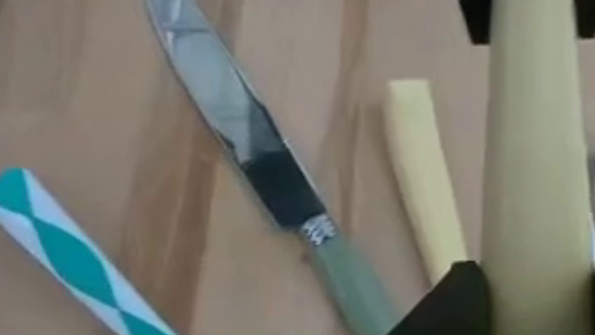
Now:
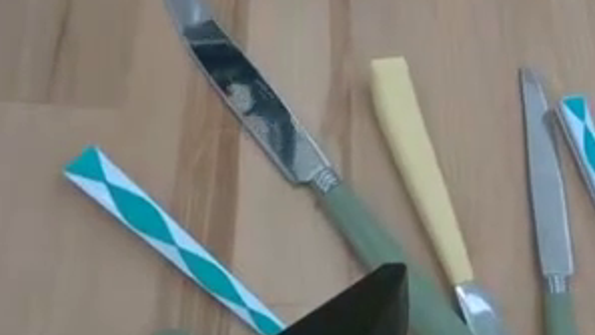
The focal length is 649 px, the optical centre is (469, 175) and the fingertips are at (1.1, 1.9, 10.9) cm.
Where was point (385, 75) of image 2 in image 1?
[404, 101]
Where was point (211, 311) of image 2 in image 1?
out of view
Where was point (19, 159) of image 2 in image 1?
out of view
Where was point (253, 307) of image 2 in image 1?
out of view
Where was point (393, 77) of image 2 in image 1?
[413, 104]
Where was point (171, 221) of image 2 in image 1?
[115, 274]
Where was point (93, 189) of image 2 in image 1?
[13, 224]
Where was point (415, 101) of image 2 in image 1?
[437, 135]
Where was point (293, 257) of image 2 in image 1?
[268, 327]
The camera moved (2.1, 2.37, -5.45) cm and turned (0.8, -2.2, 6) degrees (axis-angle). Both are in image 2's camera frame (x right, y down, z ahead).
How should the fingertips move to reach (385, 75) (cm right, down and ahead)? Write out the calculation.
Match in image 1: (404, 101)
Lens distortion: small
Corrected for the turn = (404, 101) rotated by (-0.8, 2.2, -6) degrees = (422, 116)
Shift in y = 116 - 75 = 41 px
Pixels from centre = 116 - 175 = -59 px
Depth = (focal length * move down - pixels from centre * move ahead) / shift = (649 * 2.37 - (-59) * (-5.45)) / 41 = (1538.13 - 321.55) / 41 = 1216.58 / 41 = 29.7 cm
Right of the camera = (x - centre x) * depth / focal length = (385 - 469) * 29.7 / 649 = -3.8 cm
Down from the camera = (y - centre y) * depth / focal length = (75 - 175) * 29.7 / 649 = -4.6 cm
Offset = (right, down, depth) - fingertips = (-3.8, -4.6, 29.7) - (1.1, 1.9, 10.9) = (-4.9, -6.5, 18.8) cm
Would closing now pinch that exact spot? no
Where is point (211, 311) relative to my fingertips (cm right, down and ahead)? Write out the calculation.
Match in image 1: out of view, so can't triangulate
Estimated depth: about 24.2 cm
Right of the camera = (x - centre x) * depth / focal length = (211 - 469) * 24.2 / 649 = -9.6 cm
Down from the camera = (y - centre y) * depth / focal length = (311 - 175) * 24.2 / 649 = 5.1 cm
Offset = (right, down, depth) - fingertips = (-9.6, 5.1, 24.2) - (1.1, 1.9, 10.9) = (-10.7, 3.2, 13.3) cm
Would closing now pinch that exact spot? no
